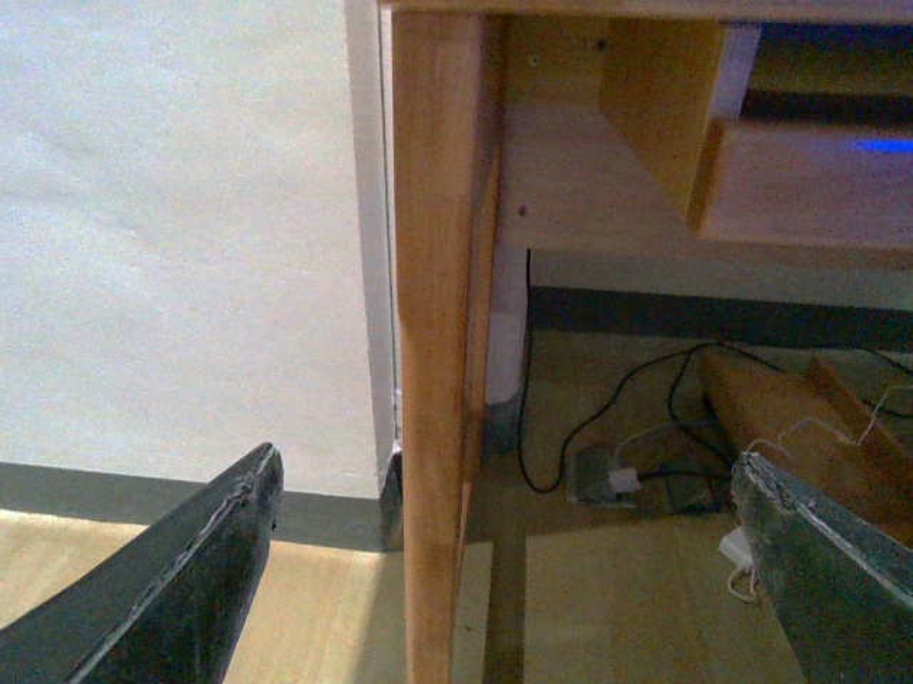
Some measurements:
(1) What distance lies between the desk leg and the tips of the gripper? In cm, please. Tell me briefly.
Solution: Around 19.4 centimetres, I'd say.
